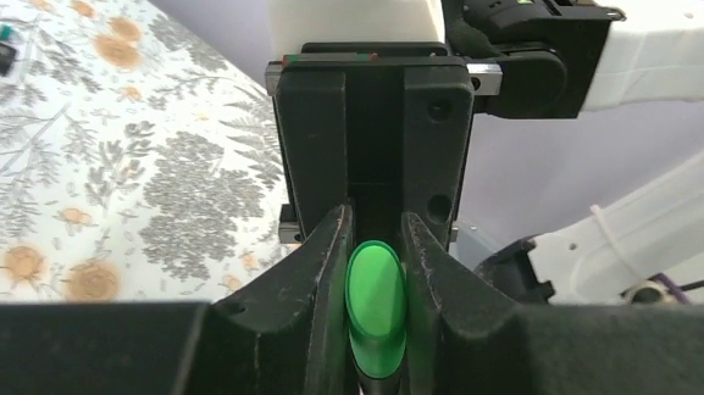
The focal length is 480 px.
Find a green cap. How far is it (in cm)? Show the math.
Position in the image: (375, 295)
Edge pixels: (375, 241), (375, 378)
Span in the image = 378 - 241 = 137 px
Actual span ≈ 3.3 cm
Distance = focal length × actual span / span in the image = 480 × 3.3 / 137 = 11.6 cm
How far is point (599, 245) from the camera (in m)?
0.377
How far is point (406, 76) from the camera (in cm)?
14.7
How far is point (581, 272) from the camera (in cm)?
37.8
